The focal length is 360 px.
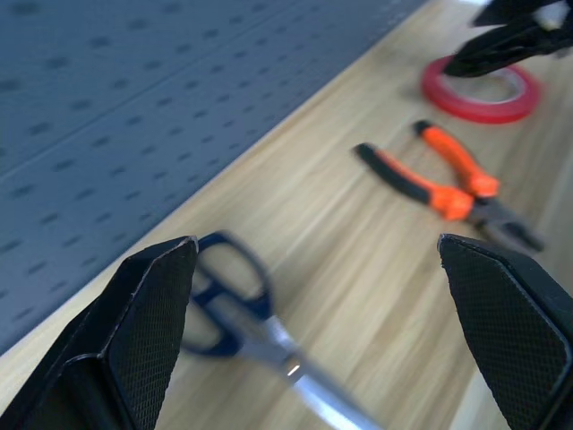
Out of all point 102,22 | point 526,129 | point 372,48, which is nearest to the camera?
point 102,22

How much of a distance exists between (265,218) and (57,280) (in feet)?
0.493

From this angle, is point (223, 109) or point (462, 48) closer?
point (223, 109)

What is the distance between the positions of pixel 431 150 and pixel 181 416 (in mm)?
289

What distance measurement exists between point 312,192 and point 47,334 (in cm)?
22.0

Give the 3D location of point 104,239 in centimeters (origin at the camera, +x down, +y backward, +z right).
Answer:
(1.6, -24.3, -12.4)

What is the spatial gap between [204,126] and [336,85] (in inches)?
7.33

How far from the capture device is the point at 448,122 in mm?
344

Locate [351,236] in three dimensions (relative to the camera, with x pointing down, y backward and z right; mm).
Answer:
(16, -271, 52)

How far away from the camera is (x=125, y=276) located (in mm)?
73

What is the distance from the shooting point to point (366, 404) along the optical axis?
20.3 centimetres

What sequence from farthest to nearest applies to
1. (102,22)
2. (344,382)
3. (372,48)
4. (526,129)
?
(372,48), (526,129), (344,382), (102,22)

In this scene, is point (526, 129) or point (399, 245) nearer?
point (399, 245)

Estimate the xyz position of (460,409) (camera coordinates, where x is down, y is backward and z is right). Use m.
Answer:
(0.111, -0.199, 0.101)

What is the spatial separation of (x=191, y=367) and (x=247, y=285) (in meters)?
0.063

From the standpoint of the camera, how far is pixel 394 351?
21.9 centimetres

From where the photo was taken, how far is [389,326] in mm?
229

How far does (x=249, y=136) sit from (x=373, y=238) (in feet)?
0.464

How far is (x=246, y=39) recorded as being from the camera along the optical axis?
10.09 inches

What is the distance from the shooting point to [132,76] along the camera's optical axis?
200 millimetres

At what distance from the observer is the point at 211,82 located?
25.0 centimetres

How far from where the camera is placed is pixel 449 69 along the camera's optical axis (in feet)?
1.204

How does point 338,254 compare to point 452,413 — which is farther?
point 338,254
